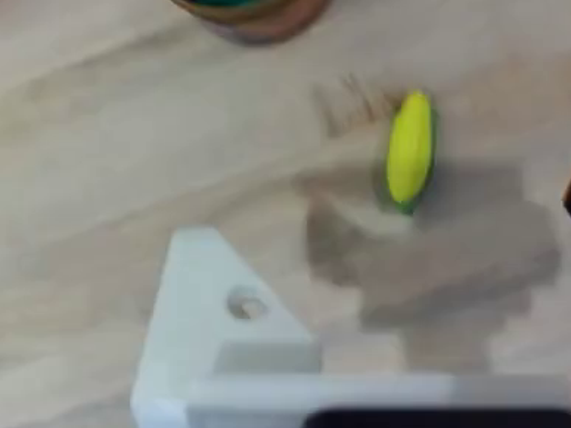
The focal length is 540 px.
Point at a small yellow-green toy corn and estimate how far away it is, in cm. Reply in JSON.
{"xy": [409, 168], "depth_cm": 41.0}
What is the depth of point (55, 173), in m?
0.48
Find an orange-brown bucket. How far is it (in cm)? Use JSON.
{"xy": [264, 21], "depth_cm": 42.6}
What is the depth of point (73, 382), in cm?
44.8
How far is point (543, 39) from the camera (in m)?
0.44
